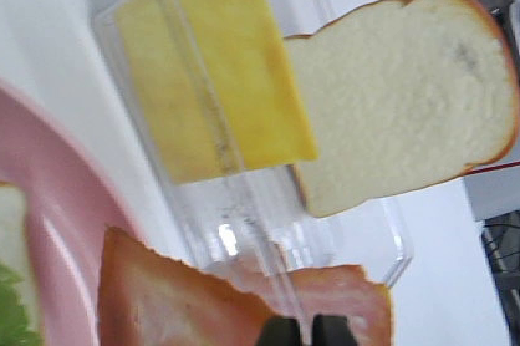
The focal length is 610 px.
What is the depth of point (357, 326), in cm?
24.2
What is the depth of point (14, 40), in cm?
23.4
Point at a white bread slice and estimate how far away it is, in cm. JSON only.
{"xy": [407, 80], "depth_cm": 32.0}
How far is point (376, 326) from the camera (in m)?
0.235
